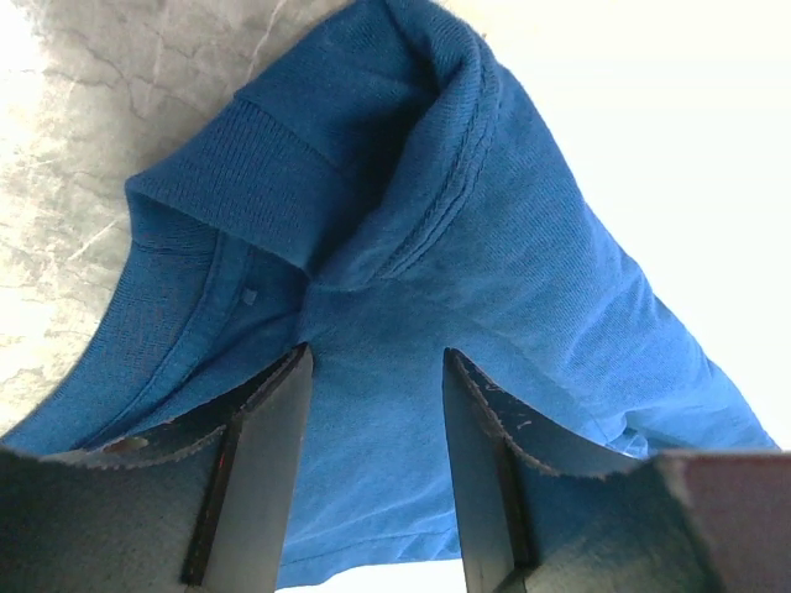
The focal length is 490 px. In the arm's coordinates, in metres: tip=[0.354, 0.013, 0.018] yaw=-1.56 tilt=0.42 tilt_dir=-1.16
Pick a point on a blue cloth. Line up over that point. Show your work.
Blue cloth: at (380, 209)
Spot straight below the gripper: (374, 357)
Gap right in the picture ≈ 0.003 m
Gap up in the picture ≈ 0.051 m
Picture right, in the arm's axes = (cos(yaw), sin(yaw)) = (cos(-1.56), sin(-1.56)) = (0.011, -1.000)
Picture up, in the arm's axes = (-sin(yaw), cos(yaw)) = (1.000, 0.011)
Move = gap right · picture right + gap up · picture up = 0.003 · (0.011, -1.000) + 0.051 · (1.000, 0.011) = (0.051, -0.002) m
Goal = tip + move = (0.354, 0.013) + (0.051, -0.002) = (0.405, 0.011) m
Length of the move = √(0.051² + (-0.002)²) = 0.051 m
Lined up already (within 0.02 m)? 0.051 ≥ 0.02, so no
